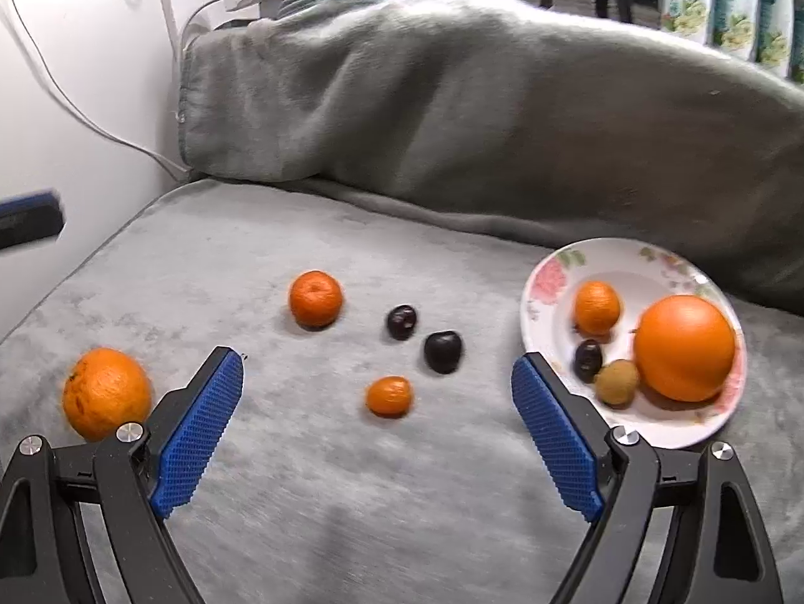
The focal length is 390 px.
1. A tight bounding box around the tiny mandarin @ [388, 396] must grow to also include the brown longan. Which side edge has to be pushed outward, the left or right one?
right
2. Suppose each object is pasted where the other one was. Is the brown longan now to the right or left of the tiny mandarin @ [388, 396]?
left
